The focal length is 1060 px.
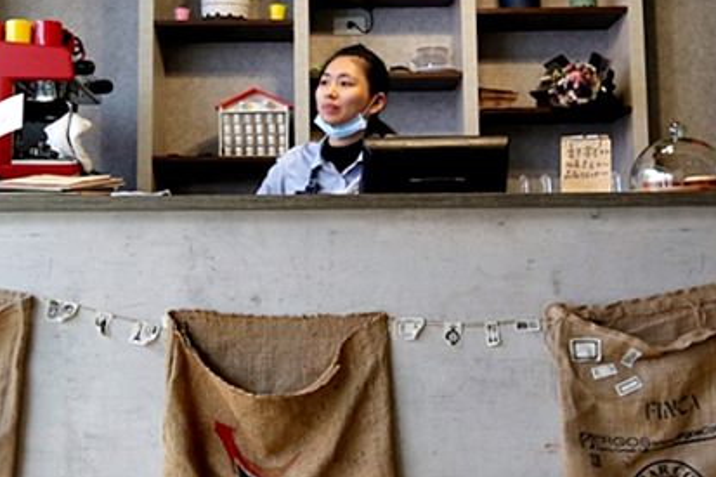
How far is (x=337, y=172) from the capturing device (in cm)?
324

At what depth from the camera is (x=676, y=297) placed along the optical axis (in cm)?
191

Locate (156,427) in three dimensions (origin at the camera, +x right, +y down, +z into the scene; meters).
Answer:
(-0.36, 0.33, 1.88)

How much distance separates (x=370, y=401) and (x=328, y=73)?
5.01ft

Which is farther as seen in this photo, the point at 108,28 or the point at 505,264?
the point at 108,28

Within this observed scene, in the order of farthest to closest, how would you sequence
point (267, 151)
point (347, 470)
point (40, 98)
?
1. point (267, 151)
2. point (40, 98)
3. point (347, 470)

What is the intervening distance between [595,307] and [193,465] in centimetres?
76

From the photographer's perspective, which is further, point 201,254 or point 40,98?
point 40,98

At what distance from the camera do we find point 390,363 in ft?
6.27

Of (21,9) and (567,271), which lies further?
(21,9)

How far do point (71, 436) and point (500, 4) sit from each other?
2596 millimetres

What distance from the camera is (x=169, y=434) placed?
1.85 m

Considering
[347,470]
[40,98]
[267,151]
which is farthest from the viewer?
[267,151]

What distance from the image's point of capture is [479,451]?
6.23 feet

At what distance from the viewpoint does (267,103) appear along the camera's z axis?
384 cm

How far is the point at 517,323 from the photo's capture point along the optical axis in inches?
75.3

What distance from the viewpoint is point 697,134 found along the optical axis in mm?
4093

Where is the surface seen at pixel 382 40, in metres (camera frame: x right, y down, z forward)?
(0.09, -0.76, 4.09)

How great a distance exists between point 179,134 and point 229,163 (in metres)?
0.36

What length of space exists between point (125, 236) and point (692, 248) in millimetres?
1021

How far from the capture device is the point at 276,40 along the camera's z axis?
4.10 meters

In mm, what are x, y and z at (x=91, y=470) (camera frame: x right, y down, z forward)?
(-474, 411, 1884)

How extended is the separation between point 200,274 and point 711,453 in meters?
0.95
